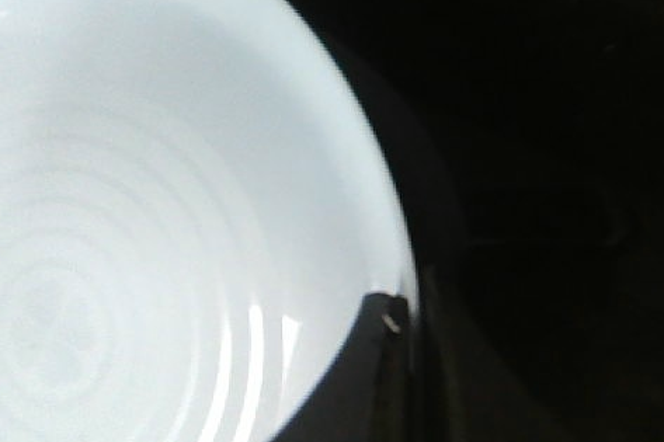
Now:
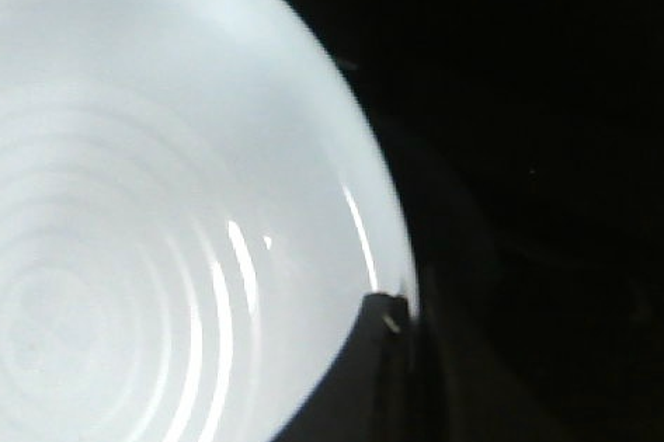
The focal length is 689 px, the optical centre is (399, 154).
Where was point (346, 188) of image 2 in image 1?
moved
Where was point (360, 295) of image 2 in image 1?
moved
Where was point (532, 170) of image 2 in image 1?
out of view
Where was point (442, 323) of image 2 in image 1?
on the gripper
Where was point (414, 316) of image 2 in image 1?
on the gripper
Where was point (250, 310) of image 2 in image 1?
moved
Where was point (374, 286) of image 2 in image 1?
moved
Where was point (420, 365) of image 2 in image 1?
on the gripper
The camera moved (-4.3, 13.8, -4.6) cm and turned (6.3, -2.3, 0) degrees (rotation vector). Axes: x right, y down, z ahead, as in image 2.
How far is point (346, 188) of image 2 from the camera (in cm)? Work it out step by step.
In image 1: it moved, so can't triangulate
Depth: about 12.9 cm
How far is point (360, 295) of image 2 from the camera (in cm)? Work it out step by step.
In image 1: it moved, so can't triangulate
Depth: about 12.7 cm
